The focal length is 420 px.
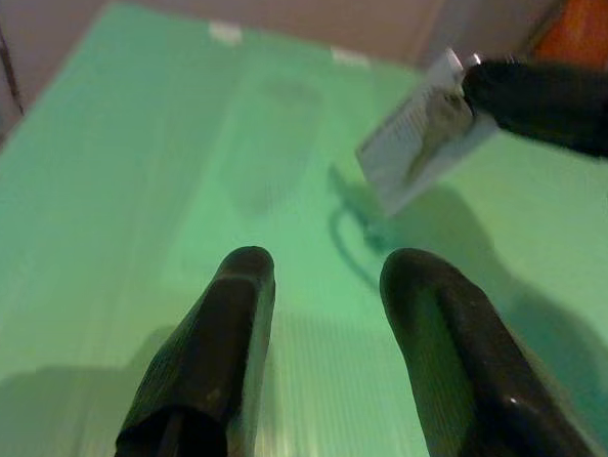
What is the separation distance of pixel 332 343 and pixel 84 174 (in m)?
0.147

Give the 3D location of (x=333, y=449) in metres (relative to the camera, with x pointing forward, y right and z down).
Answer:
(0.147, 0.010, 0.078)

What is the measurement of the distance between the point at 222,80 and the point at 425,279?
27.9cm

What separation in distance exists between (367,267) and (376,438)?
0.276ft

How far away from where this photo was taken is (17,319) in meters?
0.147

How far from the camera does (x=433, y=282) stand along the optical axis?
0.257 ft

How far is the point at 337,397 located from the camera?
0.529 ft

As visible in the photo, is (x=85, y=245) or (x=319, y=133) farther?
(x=319, y=133)

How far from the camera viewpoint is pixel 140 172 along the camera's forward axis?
0.219m

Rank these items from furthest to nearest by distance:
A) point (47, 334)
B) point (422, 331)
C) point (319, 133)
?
point (319, 133) → point (47, 334) → point (422, 331)

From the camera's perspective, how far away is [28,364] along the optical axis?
13.8 centimetres

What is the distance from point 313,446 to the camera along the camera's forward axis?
0.479 feet

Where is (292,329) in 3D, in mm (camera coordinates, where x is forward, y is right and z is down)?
(177, -5, 43)

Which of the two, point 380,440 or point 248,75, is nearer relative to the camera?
point 380,440

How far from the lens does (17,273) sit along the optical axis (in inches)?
6.28

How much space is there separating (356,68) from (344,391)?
0.336 metres

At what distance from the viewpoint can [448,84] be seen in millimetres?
182

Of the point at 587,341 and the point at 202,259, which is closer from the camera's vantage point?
the point at 202,259

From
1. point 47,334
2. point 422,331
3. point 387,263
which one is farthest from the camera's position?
point 47,334

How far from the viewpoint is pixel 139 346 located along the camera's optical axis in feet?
0.503

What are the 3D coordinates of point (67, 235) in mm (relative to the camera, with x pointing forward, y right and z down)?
(179, -103, 3)

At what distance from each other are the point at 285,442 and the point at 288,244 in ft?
0.310

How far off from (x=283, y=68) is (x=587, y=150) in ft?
0.874
